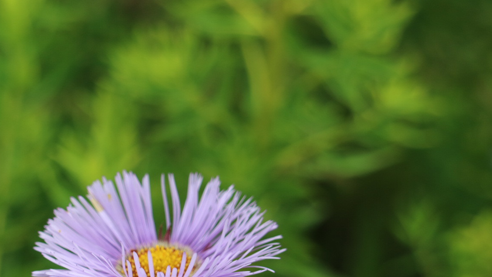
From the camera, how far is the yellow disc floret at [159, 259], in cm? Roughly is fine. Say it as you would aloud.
Fourteen centimetres.
